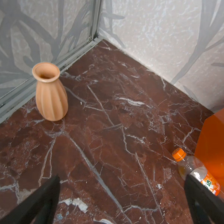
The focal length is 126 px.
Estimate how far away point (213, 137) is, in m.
0.361
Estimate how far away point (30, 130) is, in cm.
27.1
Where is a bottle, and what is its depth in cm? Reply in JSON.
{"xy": [197, 173], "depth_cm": 29.5}
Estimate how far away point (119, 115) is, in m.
0.362
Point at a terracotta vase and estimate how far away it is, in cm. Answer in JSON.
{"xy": [50, 94], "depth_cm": 22.1}
